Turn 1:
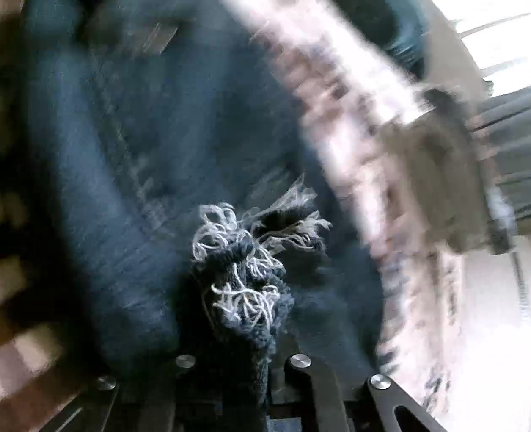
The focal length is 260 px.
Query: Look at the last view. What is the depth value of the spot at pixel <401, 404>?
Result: 54 millimetres
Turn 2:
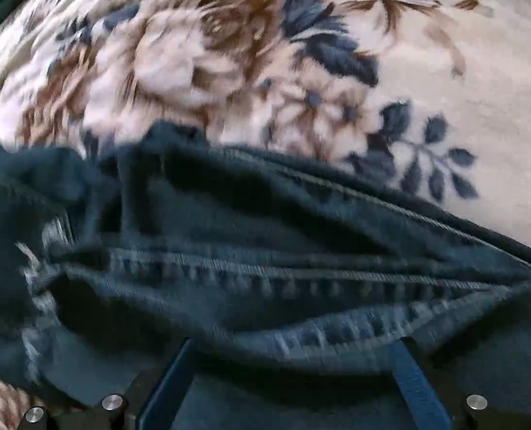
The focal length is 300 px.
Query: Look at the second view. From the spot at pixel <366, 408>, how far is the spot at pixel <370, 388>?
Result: 8 millimetres
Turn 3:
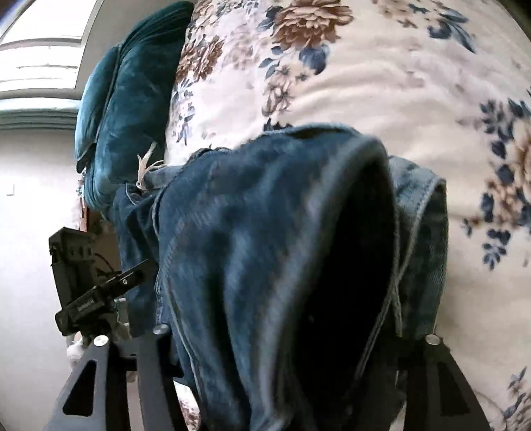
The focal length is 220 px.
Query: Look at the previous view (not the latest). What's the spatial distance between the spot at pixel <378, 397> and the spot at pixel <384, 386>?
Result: 5 millimetres
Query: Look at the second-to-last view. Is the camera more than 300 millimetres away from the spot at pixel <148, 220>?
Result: no
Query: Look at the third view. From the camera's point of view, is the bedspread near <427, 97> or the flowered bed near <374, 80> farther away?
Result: the flowered bed
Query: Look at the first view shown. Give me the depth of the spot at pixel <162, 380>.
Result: 62 millimetres
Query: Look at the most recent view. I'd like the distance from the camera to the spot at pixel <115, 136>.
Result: 440 millimetres
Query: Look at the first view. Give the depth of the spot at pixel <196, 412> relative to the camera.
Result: 56 millimetres
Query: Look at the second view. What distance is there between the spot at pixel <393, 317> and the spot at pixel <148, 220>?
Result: 110 millimetres
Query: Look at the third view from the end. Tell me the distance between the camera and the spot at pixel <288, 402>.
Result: 62 millimetres
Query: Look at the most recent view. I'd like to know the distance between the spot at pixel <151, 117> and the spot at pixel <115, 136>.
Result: 109 millimetres
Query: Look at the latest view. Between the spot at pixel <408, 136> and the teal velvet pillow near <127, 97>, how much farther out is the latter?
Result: 296 millimetres
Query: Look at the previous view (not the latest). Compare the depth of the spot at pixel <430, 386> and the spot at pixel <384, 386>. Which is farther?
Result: the spot at pixel <384, 386>
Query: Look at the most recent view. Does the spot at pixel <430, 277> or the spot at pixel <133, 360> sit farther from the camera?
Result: the spot at pixel <430, 277>
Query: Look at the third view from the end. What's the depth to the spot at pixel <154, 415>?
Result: 48 millimetres
